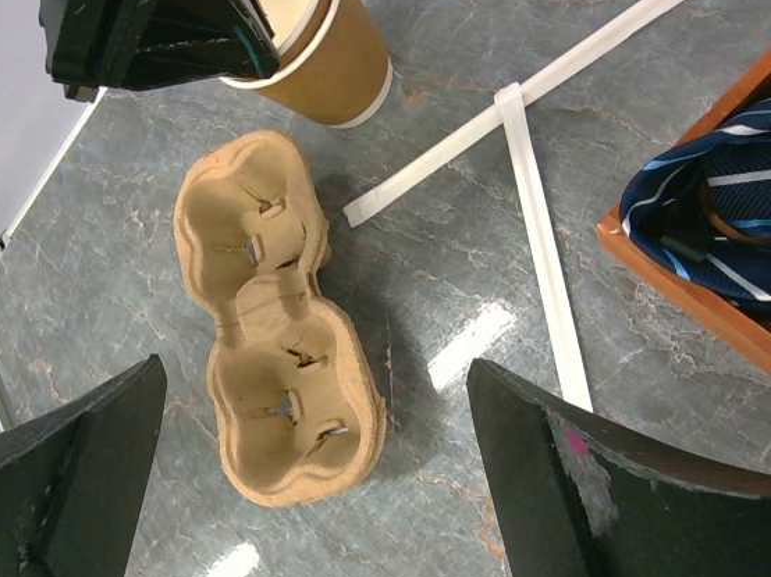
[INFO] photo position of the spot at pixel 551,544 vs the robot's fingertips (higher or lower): lower
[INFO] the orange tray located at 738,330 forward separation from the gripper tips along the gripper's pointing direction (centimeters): 4
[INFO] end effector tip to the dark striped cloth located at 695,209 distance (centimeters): 18
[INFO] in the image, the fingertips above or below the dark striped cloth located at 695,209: below
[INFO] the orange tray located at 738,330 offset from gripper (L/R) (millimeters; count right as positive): 155
